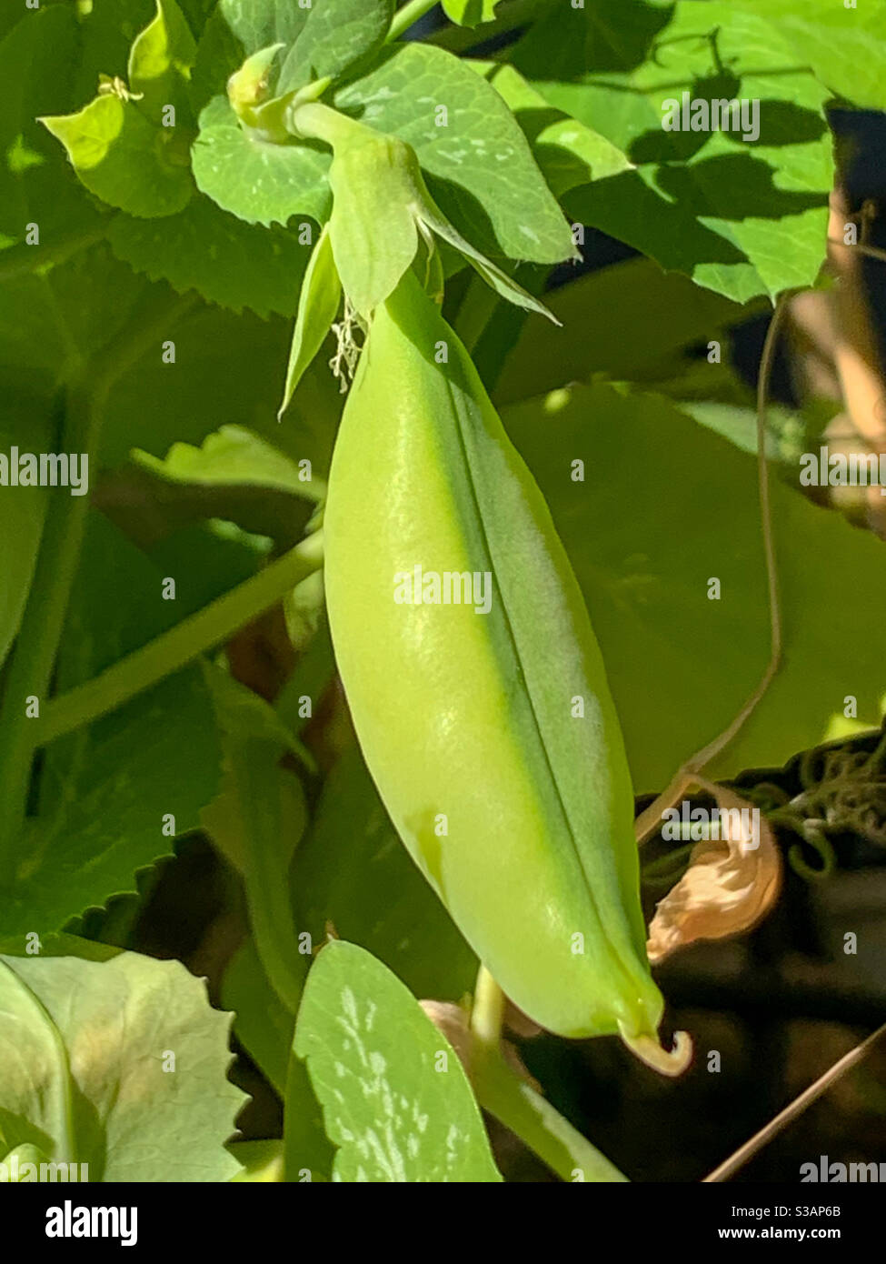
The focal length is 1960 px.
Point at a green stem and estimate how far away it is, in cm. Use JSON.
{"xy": [178, 644], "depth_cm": 21.0}
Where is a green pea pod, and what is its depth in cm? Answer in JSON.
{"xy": [483, 683], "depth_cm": 16.6}
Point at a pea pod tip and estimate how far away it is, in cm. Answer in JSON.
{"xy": [662, 1054], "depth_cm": 16.3}
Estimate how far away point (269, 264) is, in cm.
19.3
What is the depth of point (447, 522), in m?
0.167
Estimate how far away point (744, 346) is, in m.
0.254
